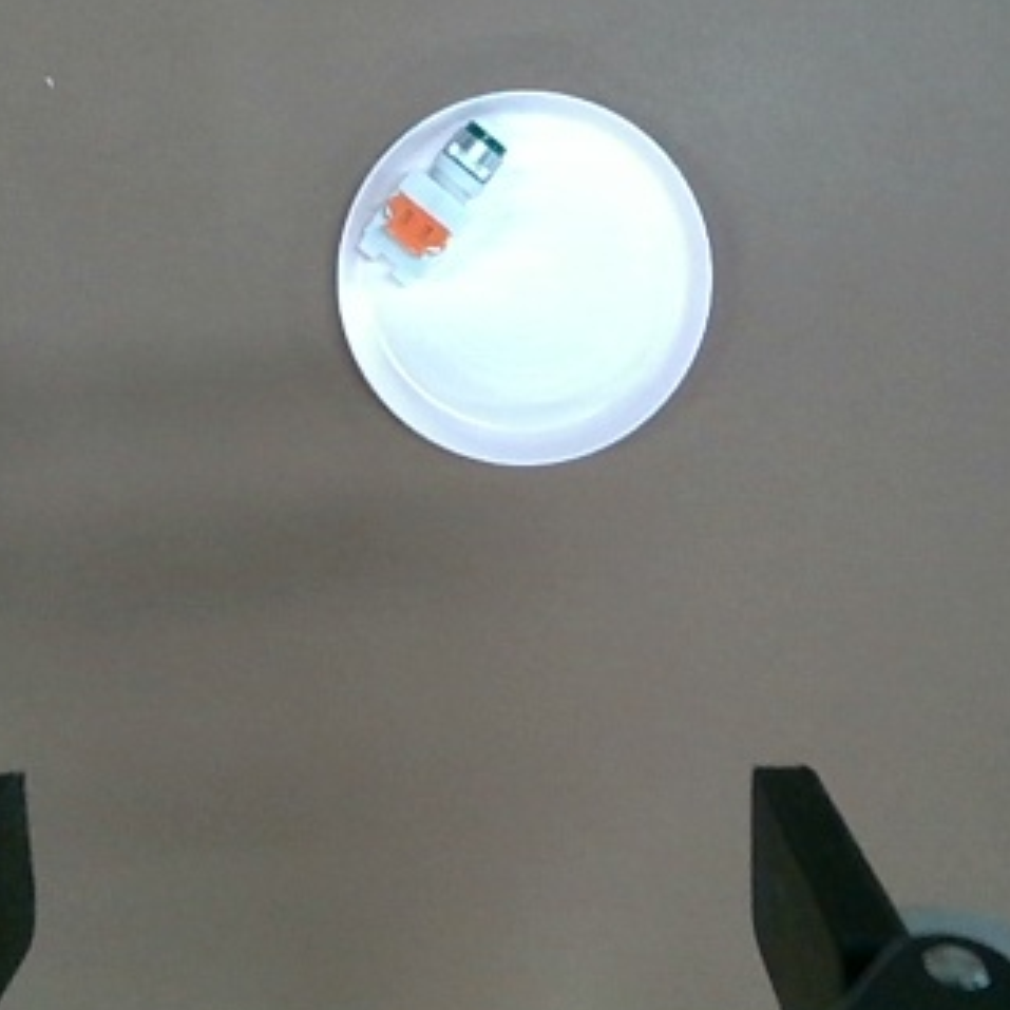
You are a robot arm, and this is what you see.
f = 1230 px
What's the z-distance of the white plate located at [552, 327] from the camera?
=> About 62.1 centimetres
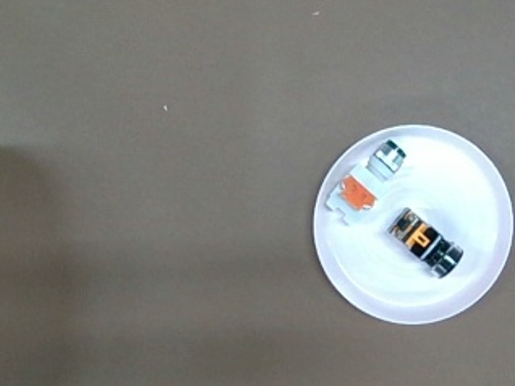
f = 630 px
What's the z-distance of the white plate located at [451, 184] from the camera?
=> About 59.1 centimetres
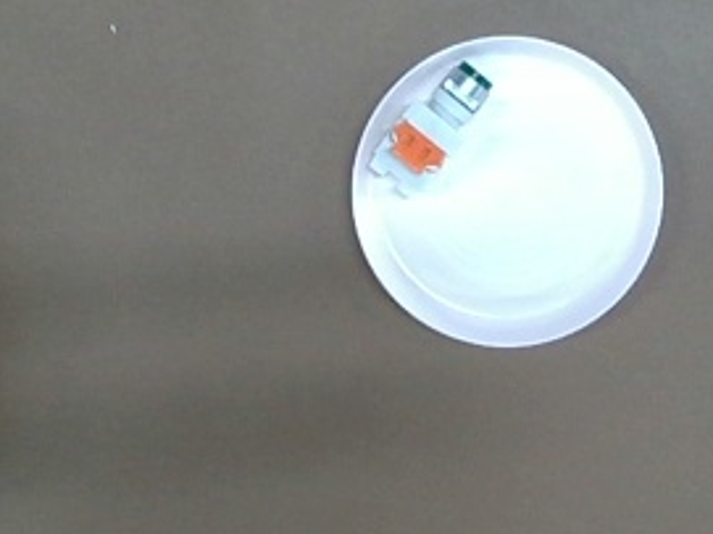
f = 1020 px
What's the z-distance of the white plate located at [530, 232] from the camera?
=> About 62.1 centimetres
